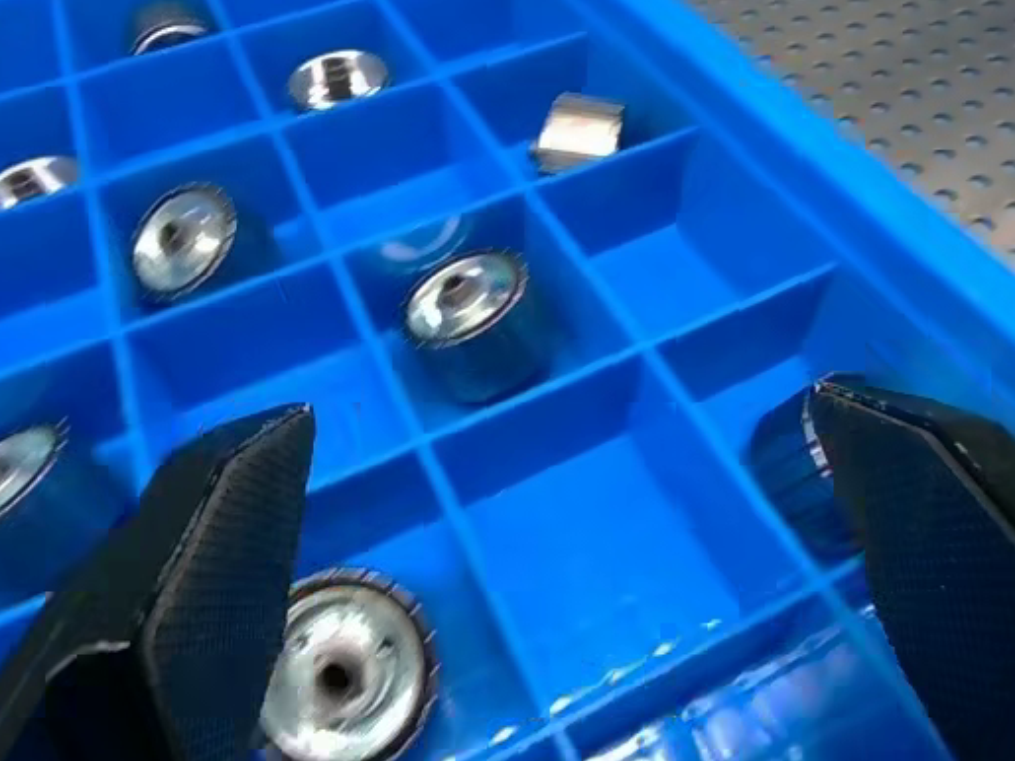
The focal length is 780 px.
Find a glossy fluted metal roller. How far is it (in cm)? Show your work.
Position in the image: (475, 326)
Edge pixels: (416, 350), (536, 305)
Span in the image = sqrt((536 - 416)^2 + (350 - 305)^2) = 128 px
True span: about 3.0 cm
Distance from the camera = focal length * true span / span in the image = 780 * 3.0 / 128 = 18.3 cm
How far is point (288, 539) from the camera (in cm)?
9.2
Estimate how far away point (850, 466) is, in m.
0.09
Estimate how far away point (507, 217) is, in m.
0.20
